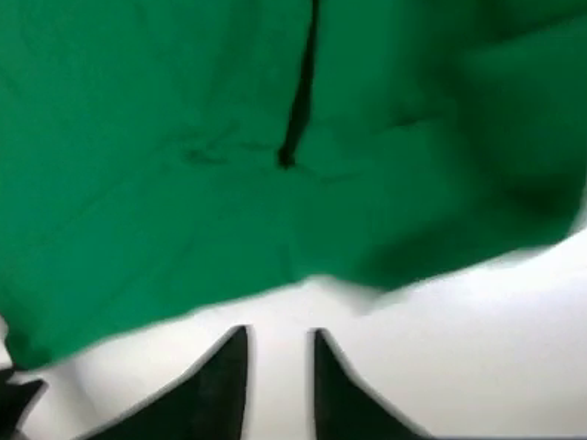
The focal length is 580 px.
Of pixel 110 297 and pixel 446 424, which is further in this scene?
pixel 110 297

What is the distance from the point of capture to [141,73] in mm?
309

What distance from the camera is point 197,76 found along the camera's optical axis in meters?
0.287

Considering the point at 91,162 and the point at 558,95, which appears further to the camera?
the point at 91,162

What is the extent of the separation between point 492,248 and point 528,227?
1.7 cm

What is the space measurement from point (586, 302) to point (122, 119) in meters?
0.255

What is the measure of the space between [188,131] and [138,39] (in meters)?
0.051

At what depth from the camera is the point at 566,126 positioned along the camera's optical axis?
7.91 inches

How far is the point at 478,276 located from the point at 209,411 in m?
0.184

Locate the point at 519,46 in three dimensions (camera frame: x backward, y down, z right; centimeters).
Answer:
(-19.9, -5.8, 7.6)

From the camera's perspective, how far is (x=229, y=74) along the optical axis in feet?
0.901

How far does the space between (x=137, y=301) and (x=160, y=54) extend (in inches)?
7.58

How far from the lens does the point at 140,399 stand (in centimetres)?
50.6

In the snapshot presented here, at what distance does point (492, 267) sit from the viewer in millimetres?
242

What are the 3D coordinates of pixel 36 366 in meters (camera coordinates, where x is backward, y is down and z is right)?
(-0.555, 0.142, -0.249)

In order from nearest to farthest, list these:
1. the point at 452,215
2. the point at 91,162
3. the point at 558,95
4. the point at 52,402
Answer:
the point at 558,95, the point at 452,215, the point at 91,162, the point at 52,402

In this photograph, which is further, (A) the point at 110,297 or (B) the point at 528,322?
(A) the point at 110,297

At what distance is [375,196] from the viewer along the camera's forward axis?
25.6 cm

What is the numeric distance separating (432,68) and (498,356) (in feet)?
0.434

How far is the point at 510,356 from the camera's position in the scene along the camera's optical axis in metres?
0.257

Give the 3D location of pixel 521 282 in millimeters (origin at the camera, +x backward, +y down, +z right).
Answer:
(-237, 26, 94)

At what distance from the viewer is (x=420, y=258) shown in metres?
0.257

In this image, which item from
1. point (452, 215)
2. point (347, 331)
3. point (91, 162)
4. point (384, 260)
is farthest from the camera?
point (91, 162)
